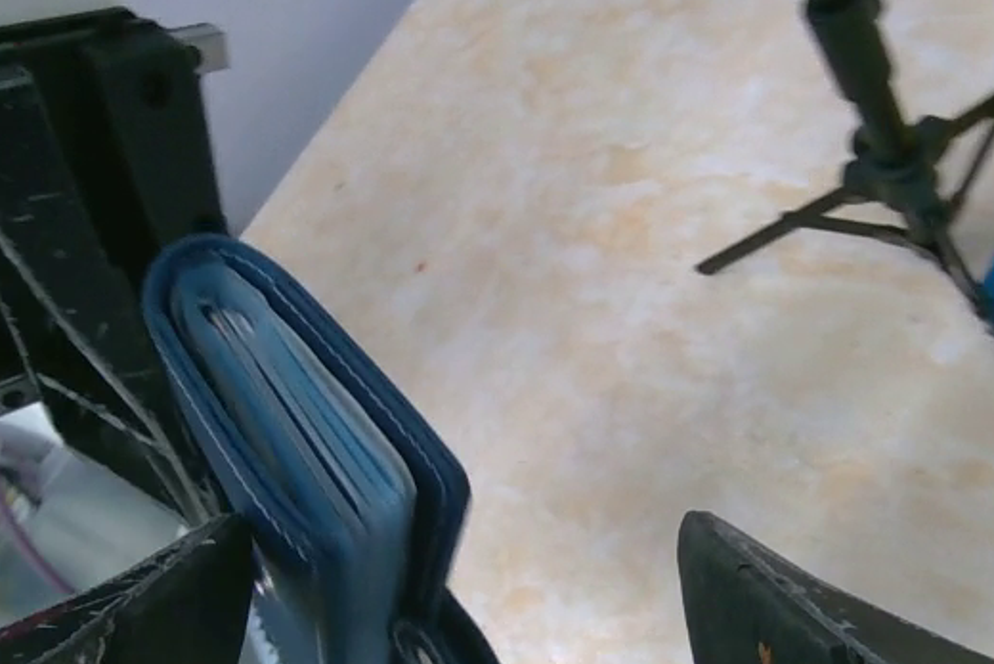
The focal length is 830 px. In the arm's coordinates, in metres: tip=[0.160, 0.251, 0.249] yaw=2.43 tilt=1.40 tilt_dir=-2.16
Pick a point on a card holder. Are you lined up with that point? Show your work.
Card holder: at (337, 471)
Spot straight below the gripper: (466, 529)
Offset right in the image ≈ -0.005 m
Offset up in the image ≈ 0.003 m
Image right, in the arm's axes = (cos(yaw), sin(yaw)) = (cos(2.43), sin(2.43)) = (-0.757, 0.653)
Image up, in the arm's axes = (-sin(yaw), cos(yaw)) = (-0.653, -0.757)
Move = offset right × image right + offset up × image up = -0.005 × (-0.757, 0.653) + 0.003 × (-0.653, -0.757) = (0.002, -0.006) m
New position = tip + move = (0.160, 0.251) + (0.002, -0.006) = (0.162, 0.245) m
Distance to move = √(0.002² + (-0.006)²) = 0.006 m
Lined up (within 0.02 m)? 0.006 < 0.02, so yes
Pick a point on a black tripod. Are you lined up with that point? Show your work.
Black tripod: at (840, 12)
Spot straight below the gripper: (466, 529)
Offset right in the image ≈ 0.079 m
Offset up in the image ≈ 0.164 m
Image right, in the arm's axes = (cos(yaw), sin(yaw)) = (cos(2.43), sin(2.43)) = (-0.757, 0.653)
Image up, in the arm's axes = (-sin(yaw), cos(yaw)) = (-0.653, -0.757)
Move = offset right × image right + offset up × image up = 0.079 × (-0.757, 0.653) + 0.164 × (-0.653, -0.757) = (-0.167, -0.073) m
New position = tip + move = (0.160, 0.251) + (-0.167, -0.073) = (-0.007, 0.178) m
Distance to move = √((-0.167)² + (-0.073)²) = 0.182 m
Lined up (within 0.02 m)? 0.182 ≥ 0.02, so no
